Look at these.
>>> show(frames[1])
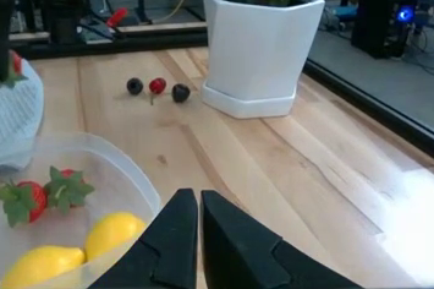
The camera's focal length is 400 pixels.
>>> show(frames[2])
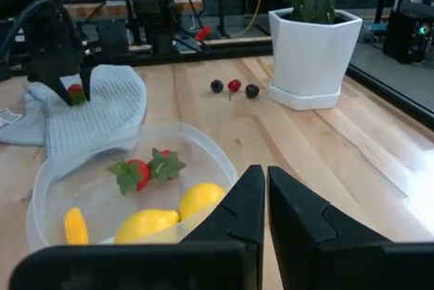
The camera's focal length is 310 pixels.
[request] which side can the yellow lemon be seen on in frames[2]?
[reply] left
